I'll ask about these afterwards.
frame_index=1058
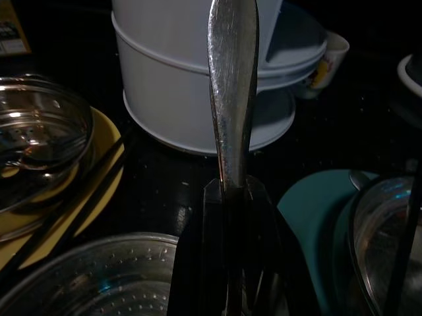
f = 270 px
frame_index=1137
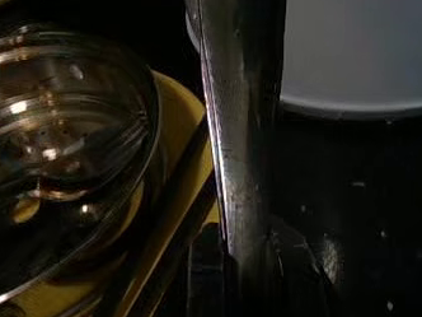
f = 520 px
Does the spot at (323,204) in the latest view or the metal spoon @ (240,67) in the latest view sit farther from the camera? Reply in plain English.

It's the spot at (323,204) in the latest view.

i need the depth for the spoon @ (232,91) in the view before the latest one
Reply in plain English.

Depth: 90 mm.

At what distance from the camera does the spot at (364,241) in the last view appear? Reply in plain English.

Estimated at 234 mm.

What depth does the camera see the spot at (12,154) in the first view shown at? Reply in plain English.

Looks like 259 mm.

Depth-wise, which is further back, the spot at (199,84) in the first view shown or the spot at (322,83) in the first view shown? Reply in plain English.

Probably the spot at (322,83) in the first view shown.

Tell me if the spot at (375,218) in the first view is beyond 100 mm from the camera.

yes

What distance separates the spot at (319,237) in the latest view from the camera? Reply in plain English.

The camera is 240 mm from the spot at (319,237) in the latest view.

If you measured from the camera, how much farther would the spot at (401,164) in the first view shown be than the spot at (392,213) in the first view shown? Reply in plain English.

The spot at (401,164) in the first view shown sits 124 mm further back.

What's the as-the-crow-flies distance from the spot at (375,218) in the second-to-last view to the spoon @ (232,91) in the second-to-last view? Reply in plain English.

Around 187 mm, point to point.

